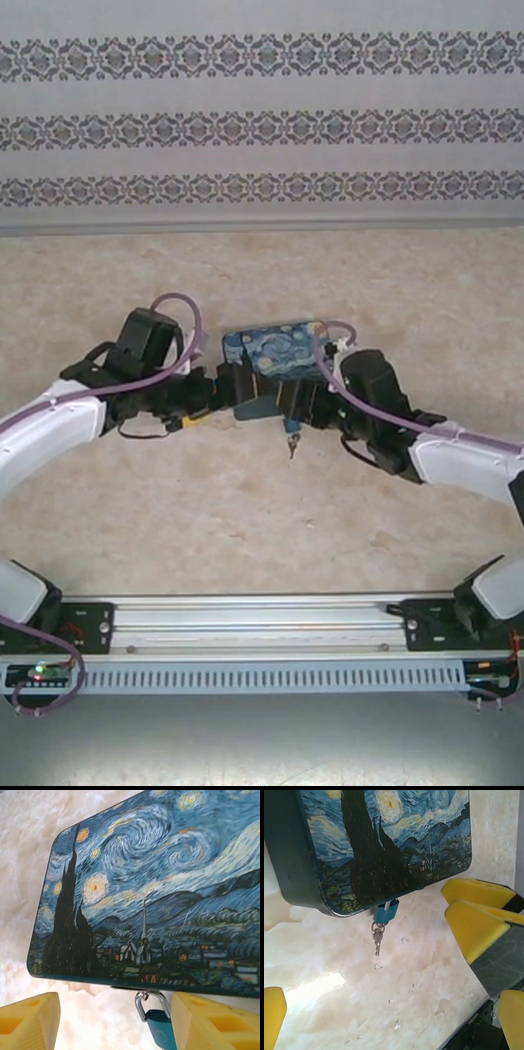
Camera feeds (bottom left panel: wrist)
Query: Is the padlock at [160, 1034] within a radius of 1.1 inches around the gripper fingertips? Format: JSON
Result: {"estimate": false}
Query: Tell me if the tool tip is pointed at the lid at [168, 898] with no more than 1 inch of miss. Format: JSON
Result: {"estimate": false}
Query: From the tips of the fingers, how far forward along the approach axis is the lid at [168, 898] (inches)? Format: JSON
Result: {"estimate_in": 1.3}
